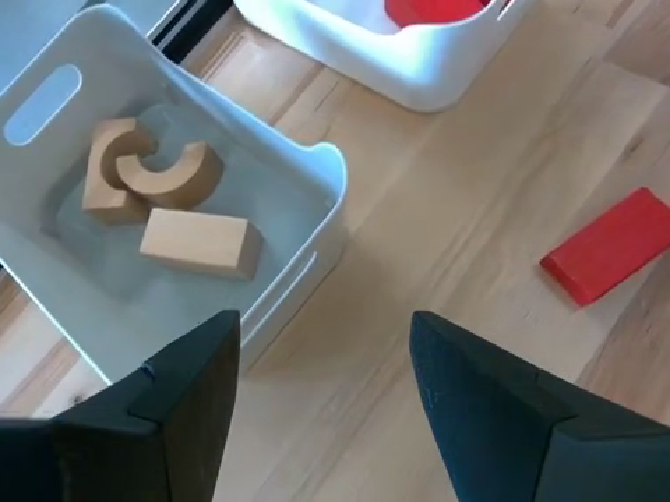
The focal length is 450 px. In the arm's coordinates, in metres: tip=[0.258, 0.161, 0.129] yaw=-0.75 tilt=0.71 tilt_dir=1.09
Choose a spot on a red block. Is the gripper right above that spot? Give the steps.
Red block: at (616, 244)
Spot straight below the gripper: (373, 376)
Gap right in the picture ≈ 0.124 m
Gap up in the picture ≈ 0.059 m
Picture right, in the arm's axes = (cos(yaw), sin(yaw)) = (cos(-0.75), sin(-0.75)) = (0.732, -0.682)
Picture up, in the arm's axes = (-sin(yaw), cos(yaw)) = (0.682, 0.732)
Move = gap right × picture right + gap up × picture up = 0.124 × (0.732, -0.682) + 0.059 × (0.682, 0.732) = (0.131, -0.041) m
New position = tip + move = (0.258, 0.161) + (0.131, -0.041) = (0.389, 0.120) m
Distance to move = √(0.131² + (-0.041)²) = 0.137 m
Lined up (within 0.02 m)? 0.137 ≥ 0.02, so no
